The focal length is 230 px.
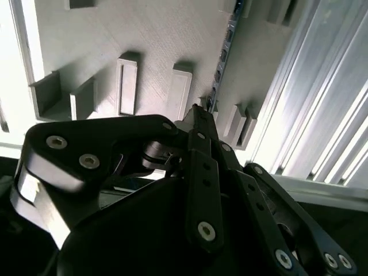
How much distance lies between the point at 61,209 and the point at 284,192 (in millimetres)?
100

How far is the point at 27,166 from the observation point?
0.238ft

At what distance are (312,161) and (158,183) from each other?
0.234 metres

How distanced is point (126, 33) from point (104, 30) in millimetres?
18

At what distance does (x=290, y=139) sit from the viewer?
244mm

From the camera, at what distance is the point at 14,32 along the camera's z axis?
19.8cm

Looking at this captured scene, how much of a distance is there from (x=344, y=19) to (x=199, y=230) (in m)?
0.211

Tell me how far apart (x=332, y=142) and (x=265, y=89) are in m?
0.105

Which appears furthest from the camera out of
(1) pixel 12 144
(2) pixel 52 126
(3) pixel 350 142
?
(1) pixel 12 144

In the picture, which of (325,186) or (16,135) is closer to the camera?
(16,135)

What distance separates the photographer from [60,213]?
0.066 metres

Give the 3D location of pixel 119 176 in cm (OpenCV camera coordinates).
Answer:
(-2.8, 1.8, 10.1)

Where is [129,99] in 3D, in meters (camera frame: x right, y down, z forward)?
(-0.049, -0.034, 0.210)

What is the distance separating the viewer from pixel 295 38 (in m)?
0.191

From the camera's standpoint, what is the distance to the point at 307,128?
0.237 metres

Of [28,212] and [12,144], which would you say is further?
[12,144]

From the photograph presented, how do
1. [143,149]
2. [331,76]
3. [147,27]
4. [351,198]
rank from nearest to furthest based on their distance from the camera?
[143,149], [147,27], [331,76], [351,198]

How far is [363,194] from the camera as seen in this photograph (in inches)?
11.12

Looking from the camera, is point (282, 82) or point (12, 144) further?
point (12, 144)

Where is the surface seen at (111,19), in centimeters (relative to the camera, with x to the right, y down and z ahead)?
(-5.8, -9.4, 18.3)

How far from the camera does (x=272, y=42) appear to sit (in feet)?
0.621

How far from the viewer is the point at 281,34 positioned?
18.5cm

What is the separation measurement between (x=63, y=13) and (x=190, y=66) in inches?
4.38
